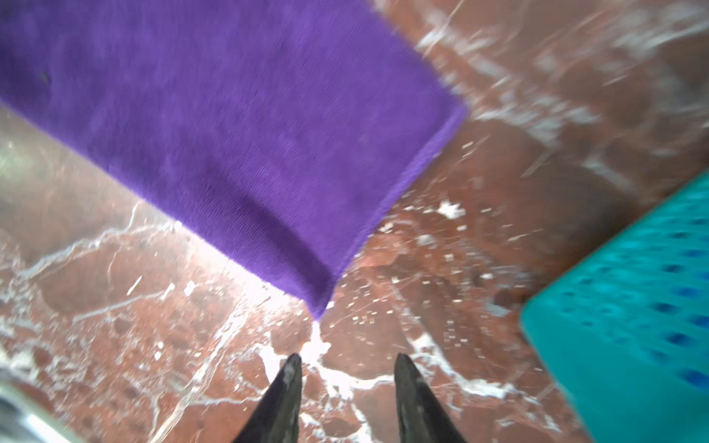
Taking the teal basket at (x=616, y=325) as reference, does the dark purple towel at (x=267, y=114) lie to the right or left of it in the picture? left
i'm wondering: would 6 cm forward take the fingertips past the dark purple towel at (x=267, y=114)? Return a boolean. False
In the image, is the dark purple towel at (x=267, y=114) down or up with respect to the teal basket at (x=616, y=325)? up
